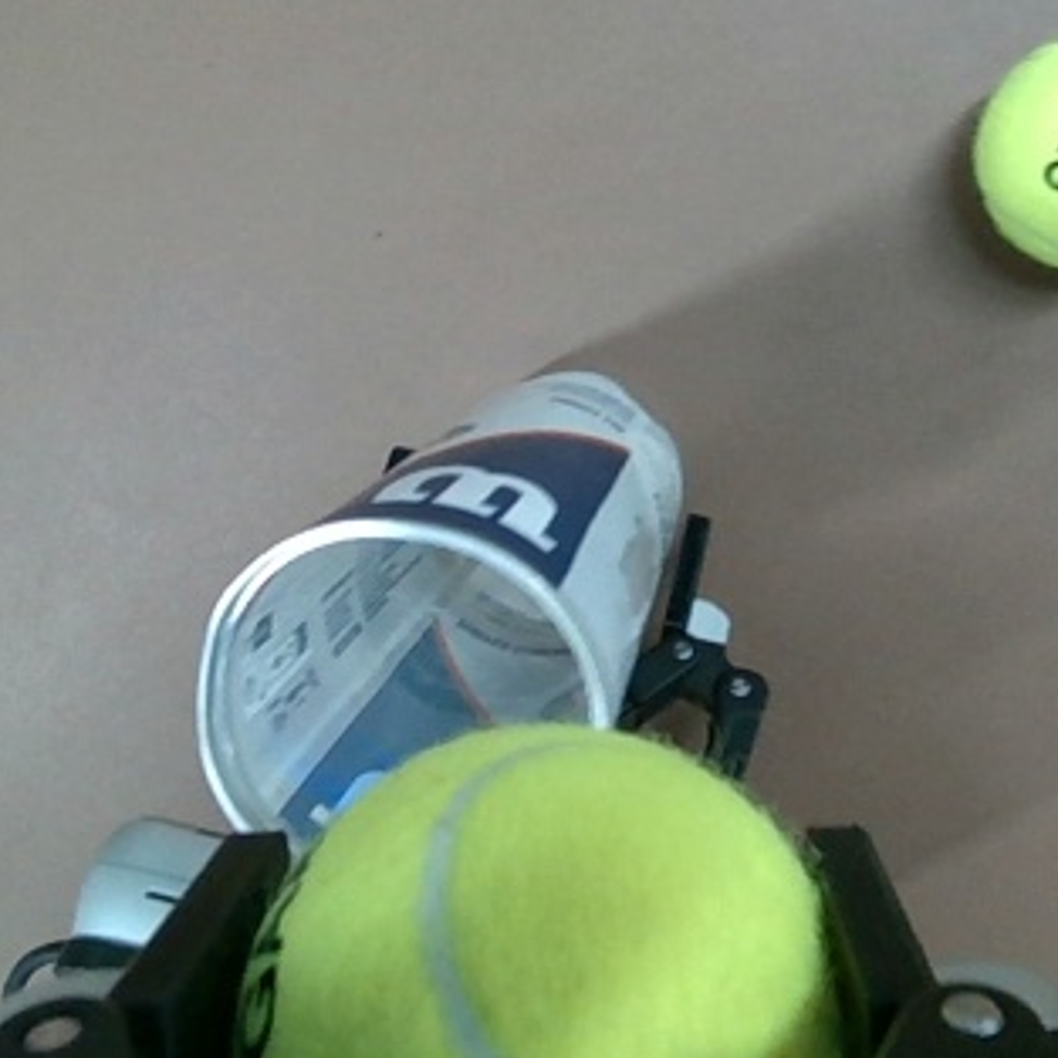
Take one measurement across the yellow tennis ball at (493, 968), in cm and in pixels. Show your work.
Real span ≈ 5.2 cm
Edge pixels: (251, 968), (829, 968)
Apparent span = 829 − 251 = 578 px
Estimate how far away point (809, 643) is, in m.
0.438
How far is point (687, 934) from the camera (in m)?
0.109
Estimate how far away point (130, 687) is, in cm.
46.6
